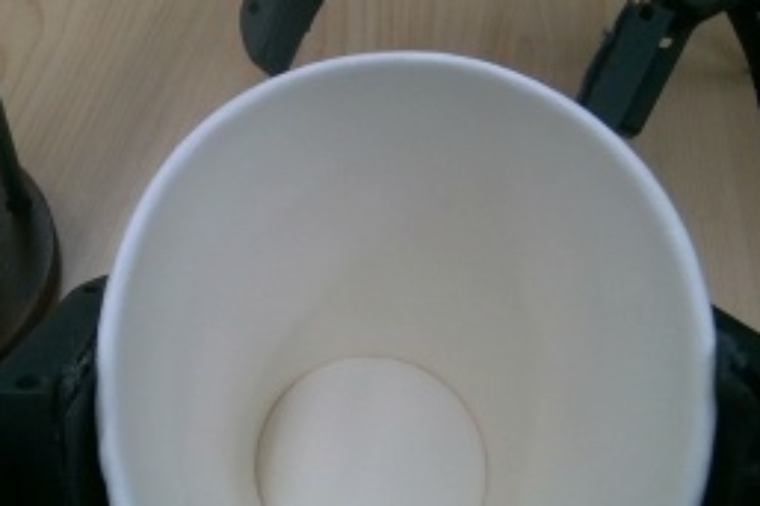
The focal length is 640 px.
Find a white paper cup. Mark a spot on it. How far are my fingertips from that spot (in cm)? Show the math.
Where the fingertips would meet: pixel (365, 338), depth ≈ 11.2 cm
White paper cup: pixel (406, 335), depth ≈ 11.9 cm
Forward = object depth - fingertip depth = 11.9 - 11.2 = 0.7 cm
Right of the fingertips ≈ 0.8 cm
Down from the fingertips ≈ 0.0 cm
Total distance = √(forward² + right² + down²) = √(0.7² + 0.8² + 0.0²) = 1.1 cm
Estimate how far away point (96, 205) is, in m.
0.24
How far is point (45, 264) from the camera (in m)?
0.21
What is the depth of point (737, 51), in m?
0.35
